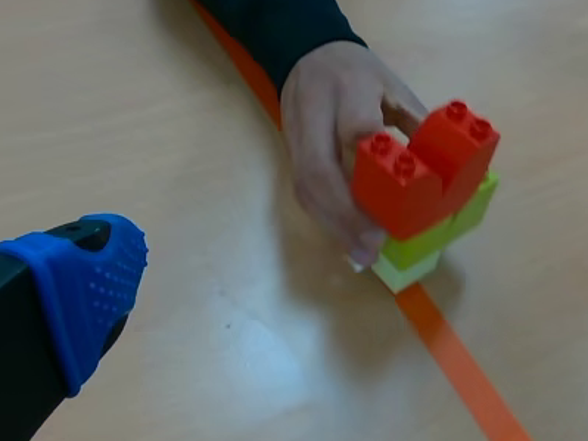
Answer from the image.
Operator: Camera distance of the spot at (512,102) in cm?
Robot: 42.0
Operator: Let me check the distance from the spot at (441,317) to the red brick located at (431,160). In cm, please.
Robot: 10.3
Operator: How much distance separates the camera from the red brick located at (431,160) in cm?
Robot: 25.3
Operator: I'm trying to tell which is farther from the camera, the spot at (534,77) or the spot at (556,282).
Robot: spot at (534,77)
